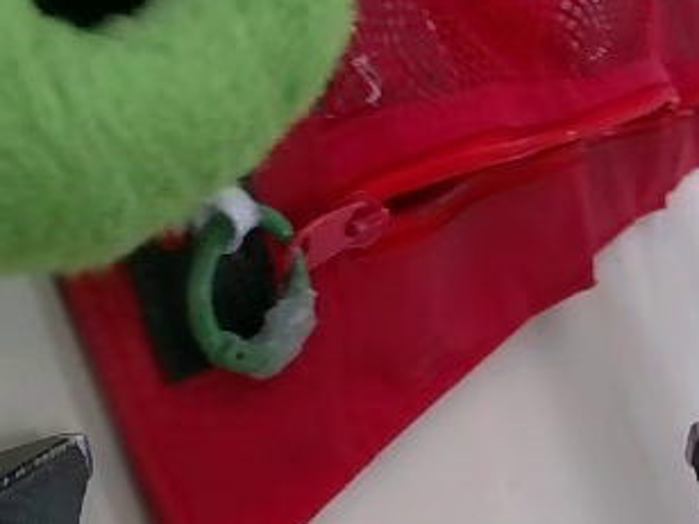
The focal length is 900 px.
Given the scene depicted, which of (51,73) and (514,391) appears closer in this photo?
(51,73)

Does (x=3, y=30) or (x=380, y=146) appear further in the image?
(x=380, y=146)

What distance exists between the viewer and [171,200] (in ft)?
0.288

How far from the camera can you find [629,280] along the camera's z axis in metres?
0.315

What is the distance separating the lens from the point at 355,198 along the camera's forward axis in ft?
0.433

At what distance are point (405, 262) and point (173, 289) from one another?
0.055 meters

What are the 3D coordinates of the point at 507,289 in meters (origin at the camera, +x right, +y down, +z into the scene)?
(0.035, 0.007, 0.196)

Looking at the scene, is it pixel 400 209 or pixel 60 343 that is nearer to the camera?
pixel 60 343

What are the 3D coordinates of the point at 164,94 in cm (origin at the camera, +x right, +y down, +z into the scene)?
(-1.7, -1.5, 8.1)

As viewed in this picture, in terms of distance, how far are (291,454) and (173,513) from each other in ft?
0.078

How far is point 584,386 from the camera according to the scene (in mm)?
251

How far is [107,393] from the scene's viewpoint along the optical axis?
0.336 feet

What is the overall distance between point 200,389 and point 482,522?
0.089 m

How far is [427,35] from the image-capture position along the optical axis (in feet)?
0.515

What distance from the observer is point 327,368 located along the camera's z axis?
134mm

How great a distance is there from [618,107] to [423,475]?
103 millimetres

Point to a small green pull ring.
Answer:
(250, 296)

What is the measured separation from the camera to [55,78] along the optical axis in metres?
0.075
